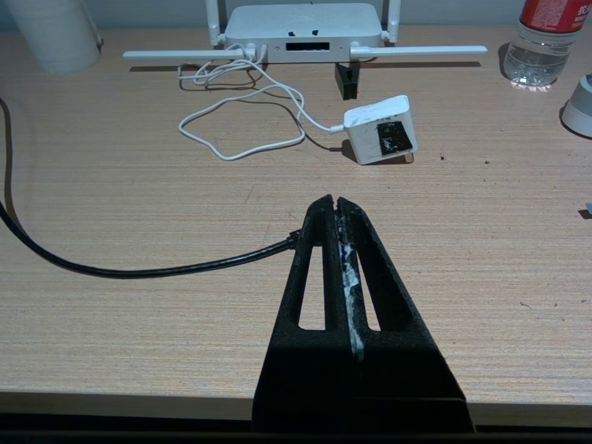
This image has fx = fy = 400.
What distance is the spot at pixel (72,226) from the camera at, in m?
0.347 m or so.
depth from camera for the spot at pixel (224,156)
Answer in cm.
I'd estimate 41.3 cm.
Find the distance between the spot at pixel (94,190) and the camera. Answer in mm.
About 381 mm from the camera.
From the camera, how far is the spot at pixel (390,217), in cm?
That's 34.3 cm.
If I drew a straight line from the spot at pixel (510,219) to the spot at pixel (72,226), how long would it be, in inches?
Around 14.8 in.
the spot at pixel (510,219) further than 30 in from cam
no
